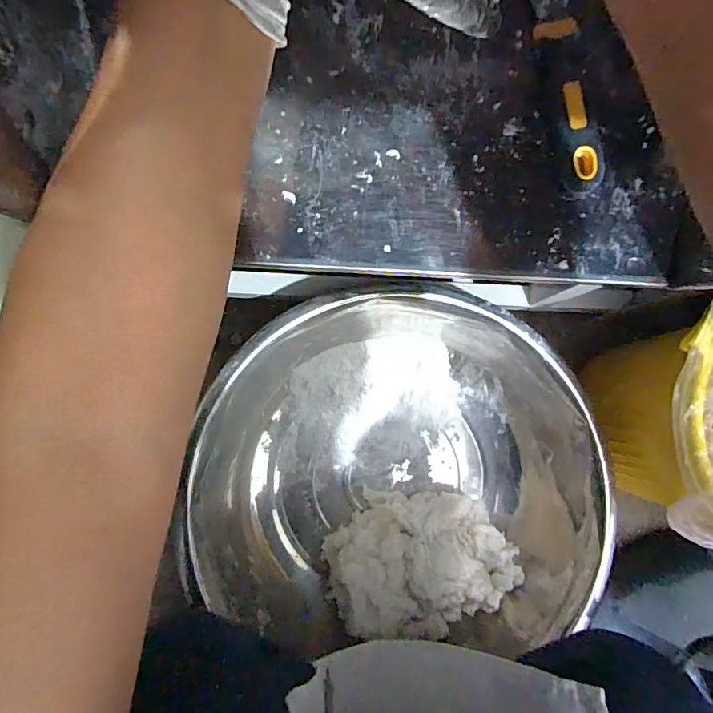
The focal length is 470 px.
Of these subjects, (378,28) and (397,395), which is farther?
(397,395)

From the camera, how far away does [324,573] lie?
607 mm

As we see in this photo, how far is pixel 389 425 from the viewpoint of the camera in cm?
64.4

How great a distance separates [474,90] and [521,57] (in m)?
0.040

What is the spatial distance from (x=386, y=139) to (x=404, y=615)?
501mm

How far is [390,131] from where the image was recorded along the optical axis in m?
0.322

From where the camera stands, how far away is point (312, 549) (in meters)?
0.616

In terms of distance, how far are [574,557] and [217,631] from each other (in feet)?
1.322

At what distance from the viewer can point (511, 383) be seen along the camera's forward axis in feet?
1.994

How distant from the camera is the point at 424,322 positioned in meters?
0.623

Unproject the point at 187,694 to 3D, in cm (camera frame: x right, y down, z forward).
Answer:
(-15.6, 31.0, 43.5)

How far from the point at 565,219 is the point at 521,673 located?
327mm

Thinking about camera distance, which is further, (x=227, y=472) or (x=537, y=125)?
(x=227, y=472)

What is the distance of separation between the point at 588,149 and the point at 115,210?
0.301m

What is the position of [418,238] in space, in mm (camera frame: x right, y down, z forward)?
(43, -82, 328)

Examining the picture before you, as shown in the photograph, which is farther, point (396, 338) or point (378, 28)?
point (396, 338)

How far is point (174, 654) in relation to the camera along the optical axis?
1.445 ft

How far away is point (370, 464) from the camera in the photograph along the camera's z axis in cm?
63.8

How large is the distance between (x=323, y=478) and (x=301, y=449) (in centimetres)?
4.9

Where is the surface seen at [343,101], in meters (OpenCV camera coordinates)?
(-0.009, -0.171, 0.317)

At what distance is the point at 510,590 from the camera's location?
0.588 metres

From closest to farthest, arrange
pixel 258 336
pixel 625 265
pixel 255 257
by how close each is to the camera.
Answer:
pixel 255 257 → pixel 625 265 → pixel 258 336

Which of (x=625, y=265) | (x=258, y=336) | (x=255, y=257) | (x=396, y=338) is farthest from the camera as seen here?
(x=396, y=338)
